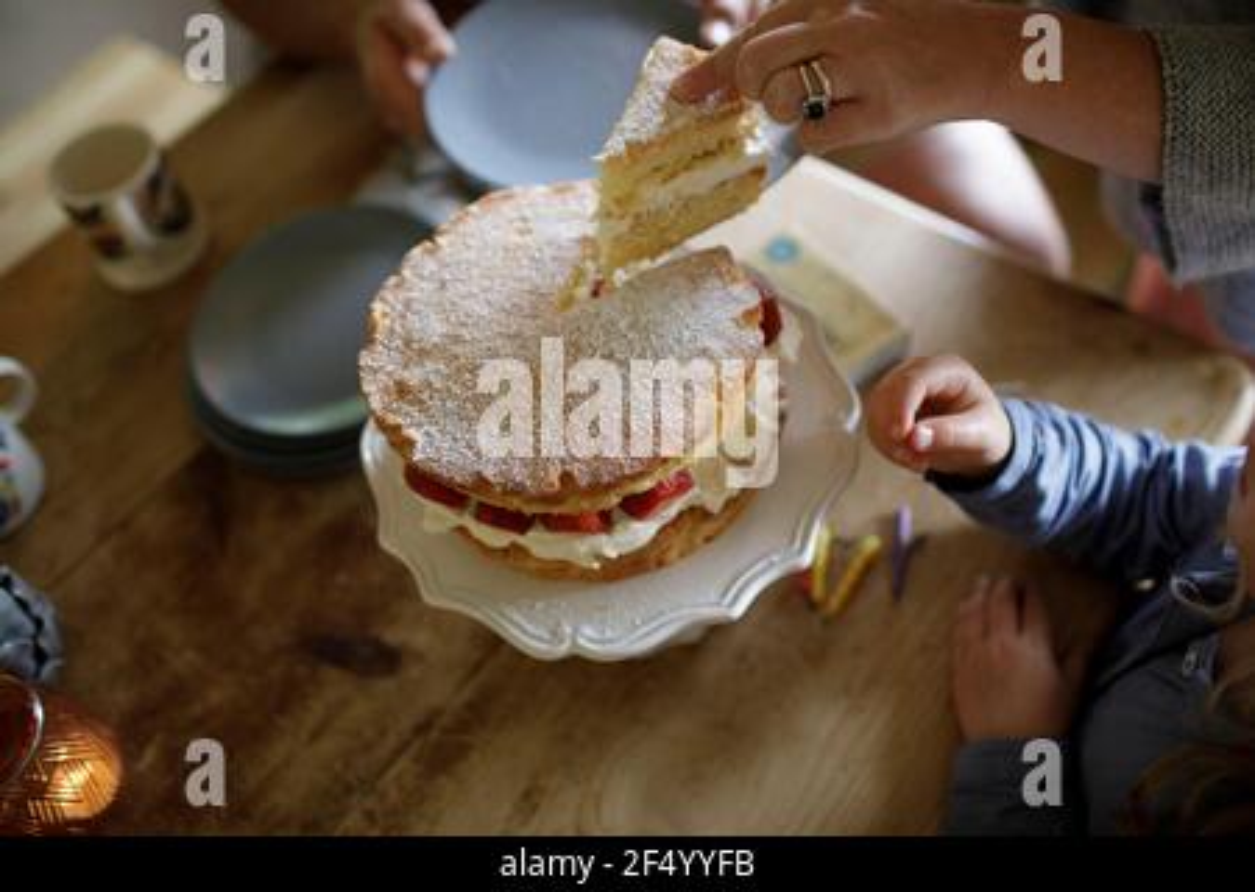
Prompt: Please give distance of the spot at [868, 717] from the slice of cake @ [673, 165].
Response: ~297 mm.

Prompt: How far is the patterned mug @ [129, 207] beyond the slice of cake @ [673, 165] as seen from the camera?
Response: ~166 mm.

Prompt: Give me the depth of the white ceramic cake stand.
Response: ~877 mm.

